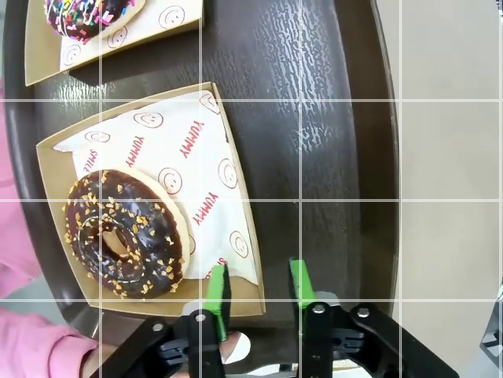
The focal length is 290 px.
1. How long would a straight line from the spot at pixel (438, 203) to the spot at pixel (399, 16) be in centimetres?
26.6cm
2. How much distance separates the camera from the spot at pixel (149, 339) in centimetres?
8.6cm
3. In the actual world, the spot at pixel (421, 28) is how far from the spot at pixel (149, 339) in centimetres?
43.1cm
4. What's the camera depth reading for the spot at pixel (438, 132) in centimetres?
32.2cm
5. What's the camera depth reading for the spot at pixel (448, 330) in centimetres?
39.1cm
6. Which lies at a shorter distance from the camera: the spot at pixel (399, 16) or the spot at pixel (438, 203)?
the spot at pixel (399, 16)
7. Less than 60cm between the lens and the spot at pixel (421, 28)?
yep
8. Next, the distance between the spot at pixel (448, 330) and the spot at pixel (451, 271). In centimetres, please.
13.5cm
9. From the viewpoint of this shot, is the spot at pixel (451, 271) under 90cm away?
yep
